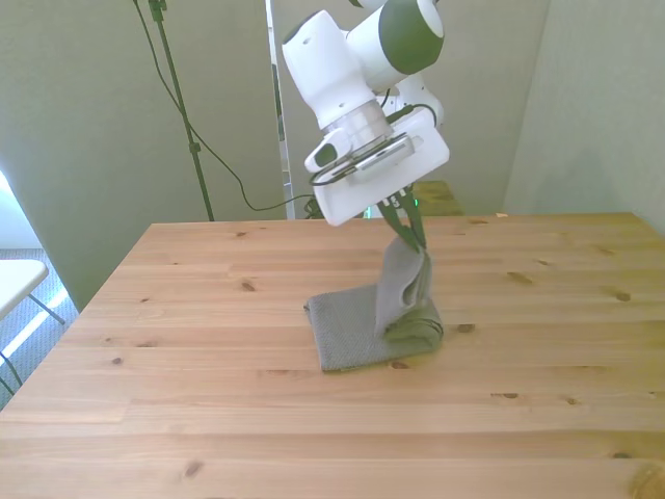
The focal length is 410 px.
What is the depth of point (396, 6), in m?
0.510
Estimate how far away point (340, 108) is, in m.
0.528
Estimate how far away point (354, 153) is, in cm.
56.3
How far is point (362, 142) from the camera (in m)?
0.539
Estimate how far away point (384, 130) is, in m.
0.547
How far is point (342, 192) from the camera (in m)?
0.574
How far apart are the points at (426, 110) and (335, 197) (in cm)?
17.6
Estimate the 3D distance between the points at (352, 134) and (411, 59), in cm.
12.2
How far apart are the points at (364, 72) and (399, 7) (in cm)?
9.0
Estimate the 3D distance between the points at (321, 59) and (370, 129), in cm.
10.4
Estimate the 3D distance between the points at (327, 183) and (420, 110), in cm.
16.5
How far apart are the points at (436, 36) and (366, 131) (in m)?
0.148
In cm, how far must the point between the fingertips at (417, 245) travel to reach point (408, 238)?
2.4
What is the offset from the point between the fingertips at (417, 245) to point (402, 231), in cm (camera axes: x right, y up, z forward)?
-2.5, 2.1, -1.9
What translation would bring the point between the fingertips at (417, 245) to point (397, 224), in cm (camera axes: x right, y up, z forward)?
-3.3, 3.1, -2.2
